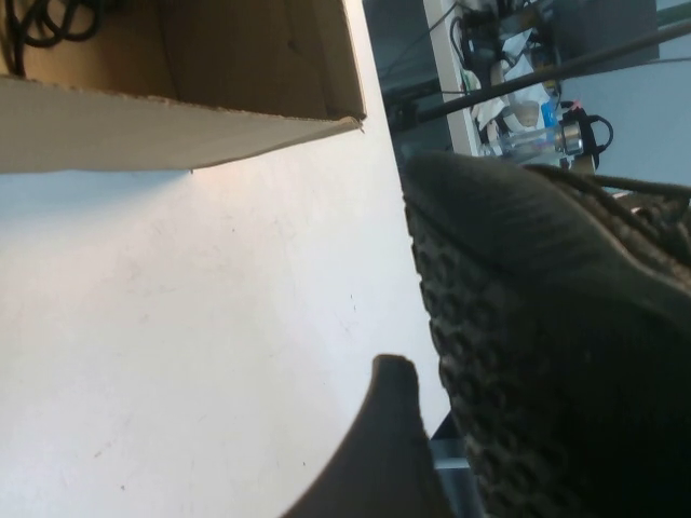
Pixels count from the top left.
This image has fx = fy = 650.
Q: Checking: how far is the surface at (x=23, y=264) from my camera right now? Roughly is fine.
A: Roughly 30 centimeters.
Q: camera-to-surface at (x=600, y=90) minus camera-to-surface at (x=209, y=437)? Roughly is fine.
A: Roughly 197 centimeters.
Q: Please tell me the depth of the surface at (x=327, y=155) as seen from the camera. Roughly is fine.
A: Roughly 61 centimeters.
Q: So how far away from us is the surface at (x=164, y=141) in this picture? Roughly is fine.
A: Roughly 29 centimeters.
